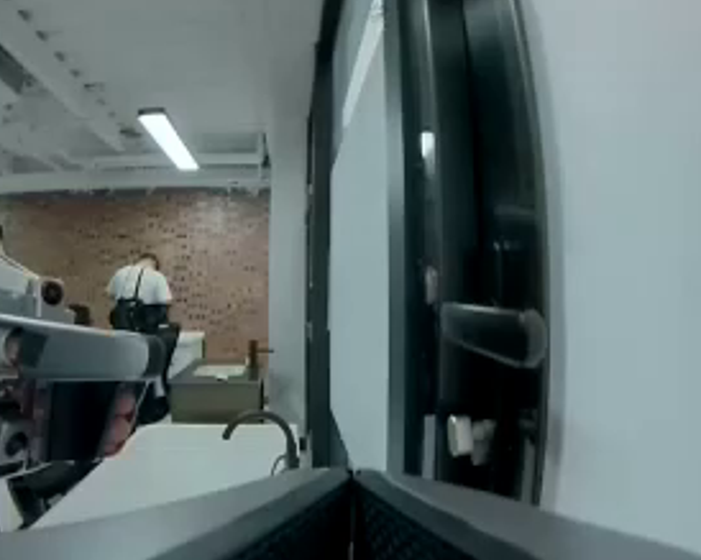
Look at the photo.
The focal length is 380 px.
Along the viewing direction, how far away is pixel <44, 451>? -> 0.204 meters
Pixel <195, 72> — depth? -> 2.667 meters
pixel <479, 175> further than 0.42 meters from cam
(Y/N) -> N
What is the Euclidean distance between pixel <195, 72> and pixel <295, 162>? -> 1.057 meters
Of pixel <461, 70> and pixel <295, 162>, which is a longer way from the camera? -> pixel <295, 162>
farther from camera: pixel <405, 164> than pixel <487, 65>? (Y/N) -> Y
